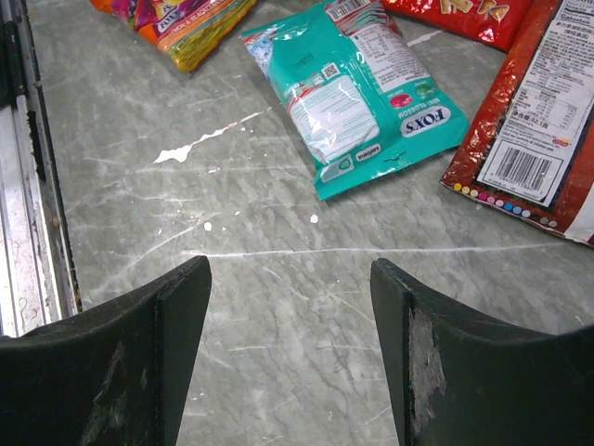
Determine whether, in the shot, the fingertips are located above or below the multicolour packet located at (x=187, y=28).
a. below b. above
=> a. below
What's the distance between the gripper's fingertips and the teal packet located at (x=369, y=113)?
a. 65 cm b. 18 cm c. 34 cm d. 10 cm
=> b. 18 cm
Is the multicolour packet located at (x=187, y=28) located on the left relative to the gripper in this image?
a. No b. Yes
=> b. Yes
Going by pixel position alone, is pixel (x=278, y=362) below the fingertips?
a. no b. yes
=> b. yes
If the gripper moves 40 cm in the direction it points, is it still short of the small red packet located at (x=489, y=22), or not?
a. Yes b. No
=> b. No
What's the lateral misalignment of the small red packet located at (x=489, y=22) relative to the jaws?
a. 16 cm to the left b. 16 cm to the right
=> b. 16 cm to the right
